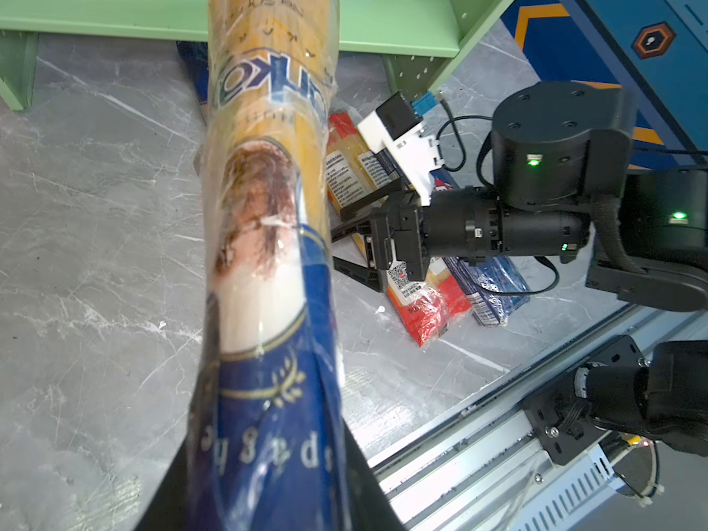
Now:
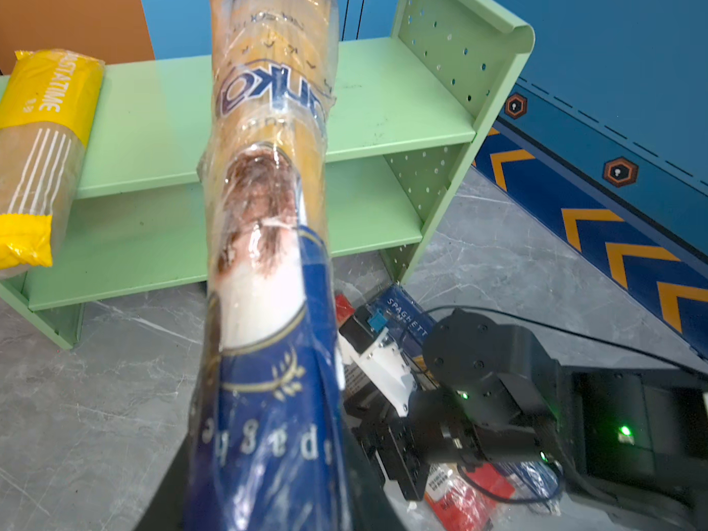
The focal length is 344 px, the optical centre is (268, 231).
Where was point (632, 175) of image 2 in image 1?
[663, 46]
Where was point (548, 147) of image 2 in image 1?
[589, 2]
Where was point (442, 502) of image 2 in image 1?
[410, 307]
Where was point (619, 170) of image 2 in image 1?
[653, 38]
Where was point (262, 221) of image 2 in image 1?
moved
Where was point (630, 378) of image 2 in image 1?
[696, 173]
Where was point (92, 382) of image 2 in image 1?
[50, 153]
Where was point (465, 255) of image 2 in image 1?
[473, 105]
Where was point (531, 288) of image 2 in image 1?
hidden
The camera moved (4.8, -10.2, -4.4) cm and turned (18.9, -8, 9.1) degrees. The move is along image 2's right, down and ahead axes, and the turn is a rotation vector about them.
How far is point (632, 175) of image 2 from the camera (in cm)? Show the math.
Match in image 1: (663, 46)
Lens distortion: small, but non-square pixels can throw off triangulation
Depth ≈ 53.3 cm
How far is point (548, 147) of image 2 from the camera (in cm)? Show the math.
Match in image 1: (589, 2)
Lens distortion: small, but non-square pixels can throw off triangulation
Depth ≈ 62.8 cm
